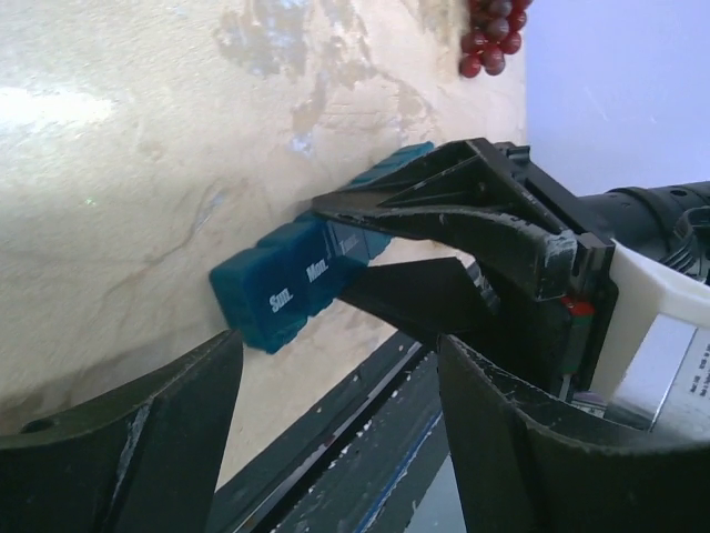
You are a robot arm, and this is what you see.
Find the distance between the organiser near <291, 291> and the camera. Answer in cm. 18.5 centimeters
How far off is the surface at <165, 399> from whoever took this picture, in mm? 88 millimeters
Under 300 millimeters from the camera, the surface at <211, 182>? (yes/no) yes
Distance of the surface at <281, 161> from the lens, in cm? 21.1 centimeters
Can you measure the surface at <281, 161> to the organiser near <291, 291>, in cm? 6.8 centimeters
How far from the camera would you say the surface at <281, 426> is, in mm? 219 millimeters
